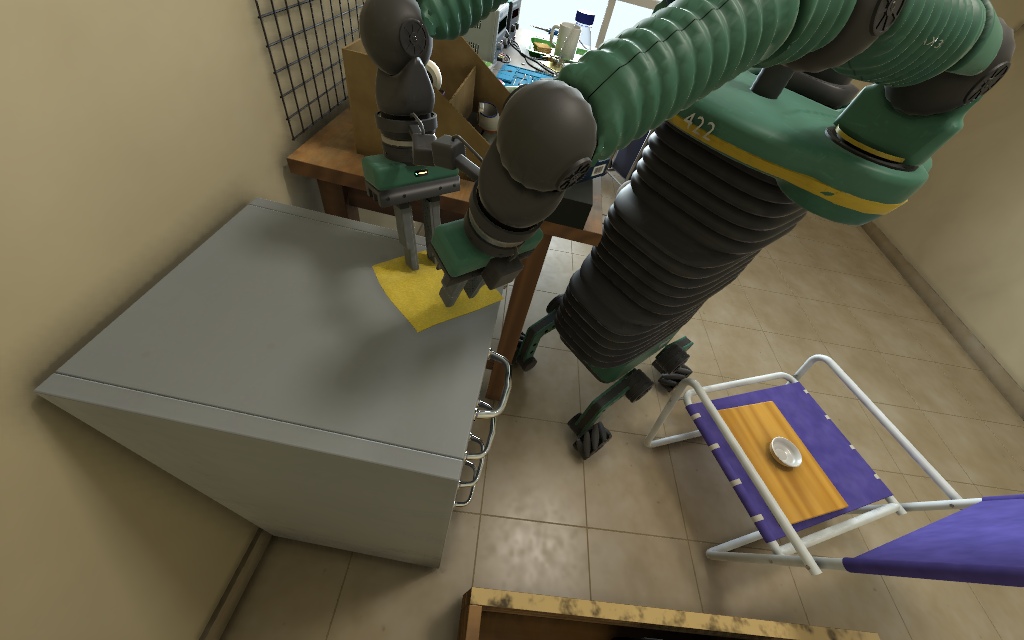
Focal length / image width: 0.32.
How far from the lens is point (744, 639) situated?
3.053 feet

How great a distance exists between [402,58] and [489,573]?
1.078 metres

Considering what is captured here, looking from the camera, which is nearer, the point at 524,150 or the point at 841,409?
the point at 524,150

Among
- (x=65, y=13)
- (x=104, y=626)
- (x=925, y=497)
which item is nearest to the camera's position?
(x=65, y=13)

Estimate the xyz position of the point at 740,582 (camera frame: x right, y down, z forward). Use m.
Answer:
(0.643, 0.739, 1.030)

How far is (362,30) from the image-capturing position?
1.171 ft

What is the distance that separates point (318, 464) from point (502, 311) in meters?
1.152

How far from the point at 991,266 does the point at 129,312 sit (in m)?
3.295

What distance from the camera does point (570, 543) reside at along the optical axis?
101.6 cm

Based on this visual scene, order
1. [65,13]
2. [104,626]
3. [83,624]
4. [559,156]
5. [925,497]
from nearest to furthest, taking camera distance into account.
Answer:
[559,156]
[65,13]
[83,624]
[104,626]
[925,497]

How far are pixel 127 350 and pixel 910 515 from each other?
2080mm

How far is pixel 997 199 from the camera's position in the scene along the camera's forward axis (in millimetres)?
1939

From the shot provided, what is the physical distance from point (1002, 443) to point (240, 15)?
111.04 inches

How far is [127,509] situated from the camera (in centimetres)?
50.2

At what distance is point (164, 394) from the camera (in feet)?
1.220

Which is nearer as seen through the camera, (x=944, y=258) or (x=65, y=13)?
(x=65, y=13)

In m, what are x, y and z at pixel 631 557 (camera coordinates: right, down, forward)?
(0.333, 0.663, 1.021)

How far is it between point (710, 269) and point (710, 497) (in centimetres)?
81.2

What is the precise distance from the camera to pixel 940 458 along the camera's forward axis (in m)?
1.437

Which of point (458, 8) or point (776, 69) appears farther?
point (776, 69)

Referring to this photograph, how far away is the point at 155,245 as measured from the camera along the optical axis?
0.456 m

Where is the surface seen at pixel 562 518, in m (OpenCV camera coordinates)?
(0.145, 0.571, 1.053)

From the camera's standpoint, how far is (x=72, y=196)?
0.361 m
